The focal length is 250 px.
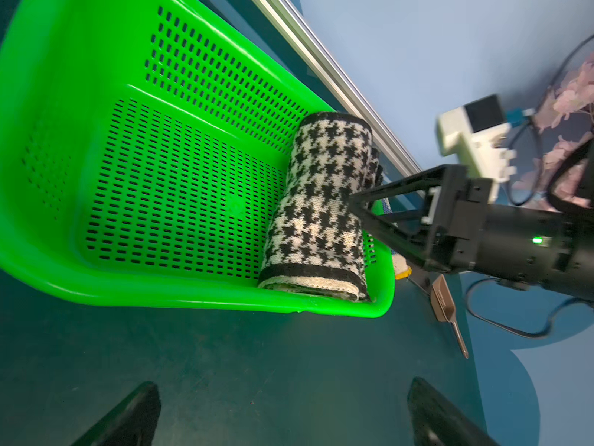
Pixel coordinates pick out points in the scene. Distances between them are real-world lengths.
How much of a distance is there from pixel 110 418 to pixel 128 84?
299 millimetres

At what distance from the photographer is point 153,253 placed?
8.78 inches

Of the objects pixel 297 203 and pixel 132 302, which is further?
pixel 297 203

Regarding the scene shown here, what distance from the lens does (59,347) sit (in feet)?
0.541

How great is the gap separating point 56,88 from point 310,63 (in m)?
0.399

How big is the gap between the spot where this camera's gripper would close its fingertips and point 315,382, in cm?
25.3

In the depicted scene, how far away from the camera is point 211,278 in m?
0.253

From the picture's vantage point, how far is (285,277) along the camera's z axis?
0.245 metres

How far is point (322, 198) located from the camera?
0.956 ft

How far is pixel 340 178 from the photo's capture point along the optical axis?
30.2 cm

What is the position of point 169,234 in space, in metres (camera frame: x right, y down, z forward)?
(-0.127, 0.012, 0.239)

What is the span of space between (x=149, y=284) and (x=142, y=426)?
8.0 cm

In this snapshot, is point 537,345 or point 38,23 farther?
point 537,345

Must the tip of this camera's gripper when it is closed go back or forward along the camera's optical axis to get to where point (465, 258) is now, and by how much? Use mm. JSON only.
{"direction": "forward", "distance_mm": 93}

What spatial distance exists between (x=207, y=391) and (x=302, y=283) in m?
0.129

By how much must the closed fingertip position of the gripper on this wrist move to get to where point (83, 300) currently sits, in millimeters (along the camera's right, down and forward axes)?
(-104, -19, 27)

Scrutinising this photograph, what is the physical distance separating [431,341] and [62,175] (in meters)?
0.652

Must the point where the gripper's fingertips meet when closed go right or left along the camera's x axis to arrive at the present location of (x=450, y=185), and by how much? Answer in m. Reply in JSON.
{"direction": "right", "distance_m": 0.118}

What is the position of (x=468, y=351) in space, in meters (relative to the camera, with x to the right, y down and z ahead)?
(0.455, 0.322, 0.672)

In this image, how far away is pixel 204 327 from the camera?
239 mm

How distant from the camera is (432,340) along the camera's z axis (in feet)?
1.790

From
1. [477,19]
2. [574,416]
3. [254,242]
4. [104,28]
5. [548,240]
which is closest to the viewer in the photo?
[548,240]

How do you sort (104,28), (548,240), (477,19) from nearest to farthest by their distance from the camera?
(548,240)
(104,28)
(477,19)

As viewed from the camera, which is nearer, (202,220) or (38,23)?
(38,23)

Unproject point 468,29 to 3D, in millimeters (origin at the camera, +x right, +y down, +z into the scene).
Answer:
(260, -275, 413)

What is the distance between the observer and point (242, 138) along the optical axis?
0.345 metres

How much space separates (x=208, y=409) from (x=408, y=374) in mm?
206
